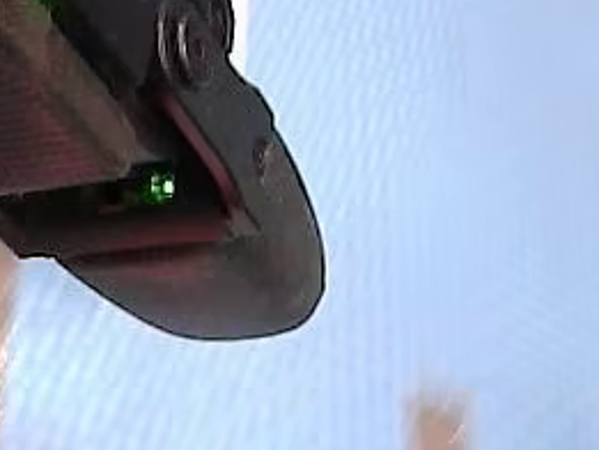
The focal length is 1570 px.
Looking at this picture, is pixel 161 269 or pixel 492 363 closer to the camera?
pixel 161 269

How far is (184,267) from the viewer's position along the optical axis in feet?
0.455

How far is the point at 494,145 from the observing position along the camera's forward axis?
1.015ft

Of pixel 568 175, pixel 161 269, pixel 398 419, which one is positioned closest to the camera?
pixel 161 269

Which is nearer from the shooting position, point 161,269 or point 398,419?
point 161,269

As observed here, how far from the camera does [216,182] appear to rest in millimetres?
130

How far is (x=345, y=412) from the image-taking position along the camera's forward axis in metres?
0.249

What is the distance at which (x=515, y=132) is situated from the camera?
0.317 meters

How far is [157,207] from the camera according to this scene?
0.437 ft

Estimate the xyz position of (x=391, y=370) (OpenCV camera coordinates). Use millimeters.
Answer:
(15, 24, 260)

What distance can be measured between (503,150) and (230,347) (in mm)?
96

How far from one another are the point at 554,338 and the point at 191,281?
167mm

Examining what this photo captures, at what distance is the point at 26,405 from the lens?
0.208 meters

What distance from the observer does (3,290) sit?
213 millimetres

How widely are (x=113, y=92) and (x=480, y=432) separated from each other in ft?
0.539

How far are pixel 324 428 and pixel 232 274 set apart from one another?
0.109 m

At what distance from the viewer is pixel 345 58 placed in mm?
290

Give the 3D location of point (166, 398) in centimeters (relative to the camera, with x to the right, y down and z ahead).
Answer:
(-1.9, 2.5, 22.5)

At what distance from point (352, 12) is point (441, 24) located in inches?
1.05

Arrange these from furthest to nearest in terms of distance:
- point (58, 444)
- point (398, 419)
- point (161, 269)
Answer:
1. point (398, 419)
2. point (58, 444)
3. point (161, 269)

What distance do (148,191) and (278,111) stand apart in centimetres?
14.0

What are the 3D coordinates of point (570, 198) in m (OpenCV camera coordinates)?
(0.057, -0.007, 0.320)
